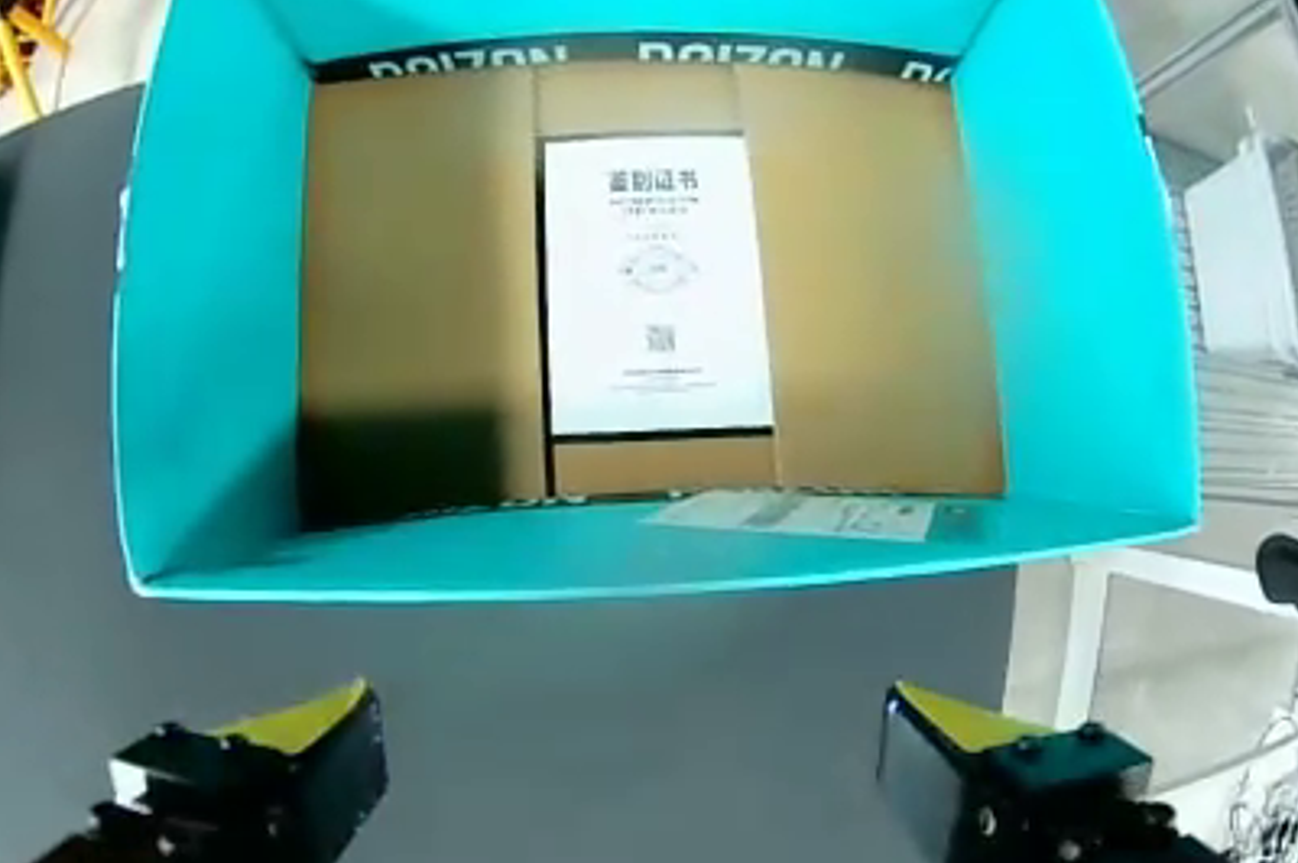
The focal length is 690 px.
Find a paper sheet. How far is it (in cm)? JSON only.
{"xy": [653, 277], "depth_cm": 34.4}
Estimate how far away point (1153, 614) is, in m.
1.09
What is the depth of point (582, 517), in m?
0.31
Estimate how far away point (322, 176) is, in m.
0.34
